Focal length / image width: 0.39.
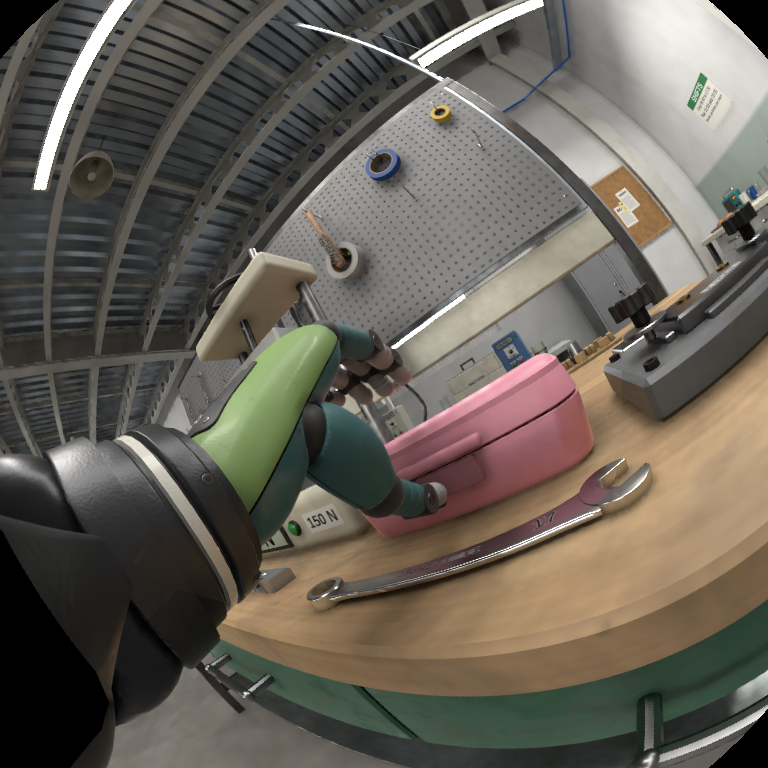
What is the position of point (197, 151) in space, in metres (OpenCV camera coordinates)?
(-1.993, -2.484, 2.123)

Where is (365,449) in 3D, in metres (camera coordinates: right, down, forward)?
(-0.006, 0.023, 0.104)

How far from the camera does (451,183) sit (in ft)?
2.298

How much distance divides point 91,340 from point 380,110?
505.5 centimetres

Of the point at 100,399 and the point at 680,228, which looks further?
the point at 100,399

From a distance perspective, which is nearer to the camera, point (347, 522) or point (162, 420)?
point (347, 522)

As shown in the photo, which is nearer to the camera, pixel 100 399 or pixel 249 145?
pixel 249 145

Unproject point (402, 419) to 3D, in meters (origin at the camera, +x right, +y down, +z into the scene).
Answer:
(0.146, 0.281, 2.384)

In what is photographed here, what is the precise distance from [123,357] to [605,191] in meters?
6.285

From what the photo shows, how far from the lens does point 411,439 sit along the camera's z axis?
21.7cm

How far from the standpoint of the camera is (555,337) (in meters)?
2.260

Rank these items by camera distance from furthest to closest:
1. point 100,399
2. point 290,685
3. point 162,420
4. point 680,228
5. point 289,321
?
point 162,420 → point 100,399 → point 680,228 → point 289,321 → point 290,685

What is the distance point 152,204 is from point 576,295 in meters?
4.423

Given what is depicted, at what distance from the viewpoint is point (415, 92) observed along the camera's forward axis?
95.50 inches

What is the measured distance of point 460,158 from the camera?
67.3 centimetres

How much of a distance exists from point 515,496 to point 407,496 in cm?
10.0

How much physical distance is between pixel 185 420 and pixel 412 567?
23.094ft

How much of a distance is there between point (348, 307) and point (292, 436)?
86.4 cm

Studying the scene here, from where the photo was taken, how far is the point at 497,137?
2.000 feet

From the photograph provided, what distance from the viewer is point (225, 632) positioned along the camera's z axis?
193 millimetres

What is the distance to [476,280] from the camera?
73.6 centimetres

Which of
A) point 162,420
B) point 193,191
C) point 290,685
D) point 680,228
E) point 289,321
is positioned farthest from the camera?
point 162,420

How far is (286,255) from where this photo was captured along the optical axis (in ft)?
3.330
